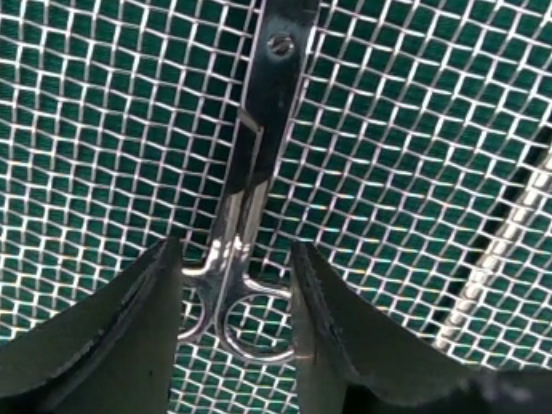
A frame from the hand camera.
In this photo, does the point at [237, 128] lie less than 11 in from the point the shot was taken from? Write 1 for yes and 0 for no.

1

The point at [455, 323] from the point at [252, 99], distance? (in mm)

85 mm

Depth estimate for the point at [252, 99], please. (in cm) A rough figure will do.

13 cm

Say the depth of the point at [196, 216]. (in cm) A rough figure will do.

16 cm

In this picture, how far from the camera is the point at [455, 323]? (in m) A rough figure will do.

0.17 m

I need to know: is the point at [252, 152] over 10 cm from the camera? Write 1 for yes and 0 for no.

1

